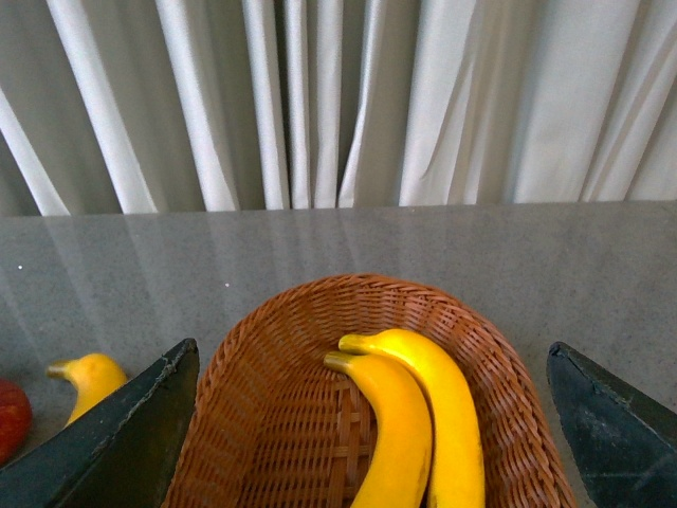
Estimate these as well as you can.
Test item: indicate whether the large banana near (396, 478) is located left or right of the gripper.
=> Right.
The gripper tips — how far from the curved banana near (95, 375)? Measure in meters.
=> Approximately 0.34m.
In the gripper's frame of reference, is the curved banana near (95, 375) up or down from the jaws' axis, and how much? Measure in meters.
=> Down: 0.19m.
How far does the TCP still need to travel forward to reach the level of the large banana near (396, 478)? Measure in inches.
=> Approximately 3in.
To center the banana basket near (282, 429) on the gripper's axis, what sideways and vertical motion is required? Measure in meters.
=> Left: 0.05m, then down: 0.21m.
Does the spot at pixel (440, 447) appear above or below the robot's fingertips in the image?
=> Below.
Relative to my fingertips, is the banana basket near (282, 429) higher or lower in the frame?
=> Lower.
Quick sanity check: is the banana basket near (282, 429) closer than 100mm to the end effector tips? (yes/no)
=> No.
